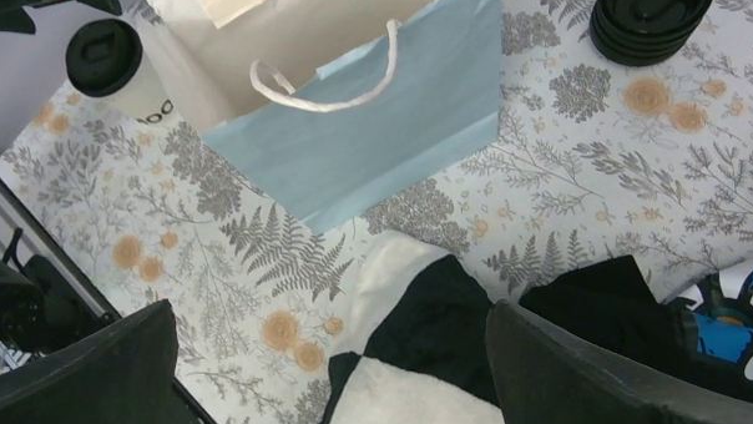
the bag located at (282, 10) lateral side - left
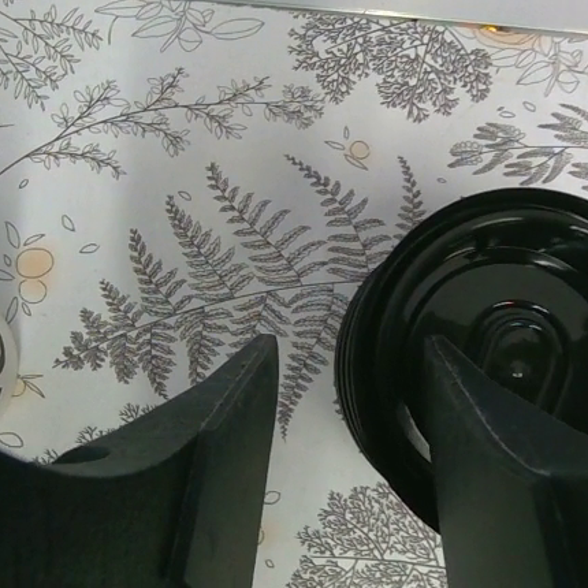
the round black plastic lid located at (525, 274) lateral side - right
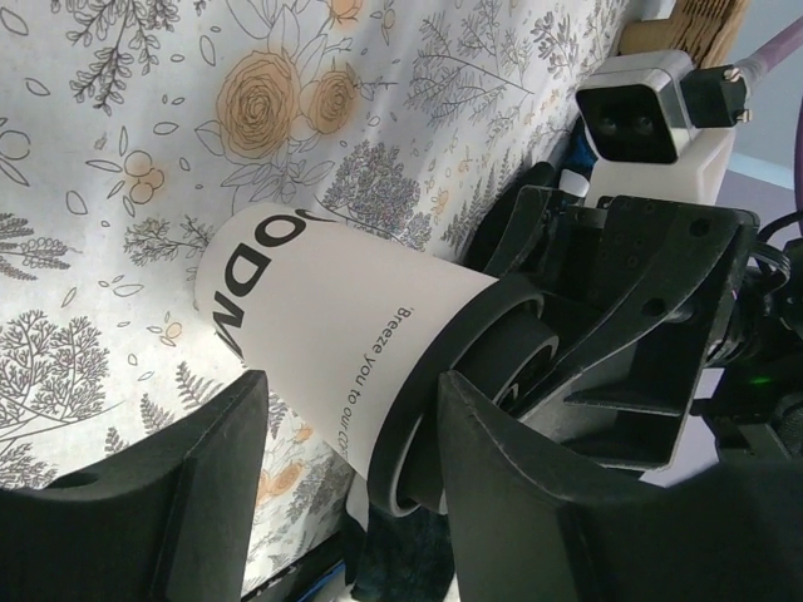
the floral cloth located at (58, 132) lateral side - left
